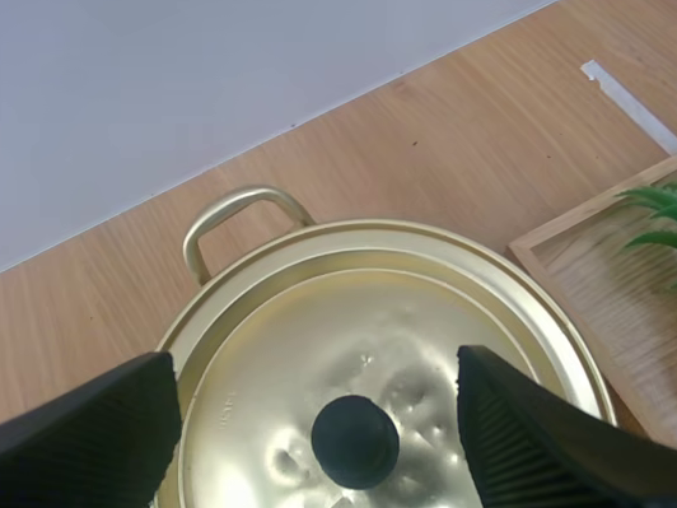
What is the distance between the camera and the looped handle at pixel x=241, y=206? Around 20.1 centimetres.
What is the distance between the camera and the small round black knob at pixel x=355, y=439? Around 14.4 centimetres.
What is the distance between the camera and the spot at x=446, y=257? Around 19.3 centimetres.
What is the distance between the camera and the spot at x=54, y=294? Around 30.4 centimetres.
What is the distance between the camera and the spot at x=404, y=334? Around 18.4 centimetres.
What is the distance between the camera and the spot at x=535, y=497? Around 7.4 centimetres.
